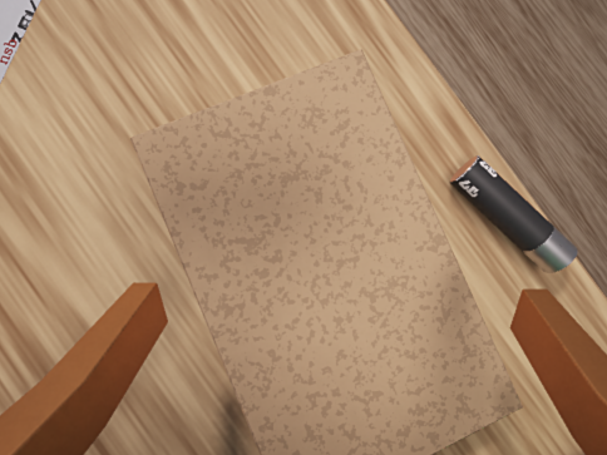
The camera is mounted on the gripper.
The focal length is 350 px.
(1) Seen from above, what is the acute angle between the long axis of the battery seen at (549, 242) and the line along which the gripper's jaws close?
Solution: About 42°.
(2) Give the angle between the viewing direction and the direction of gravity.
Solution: About 2°.
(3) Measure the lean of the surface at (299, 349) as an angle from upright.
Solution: About 90°.
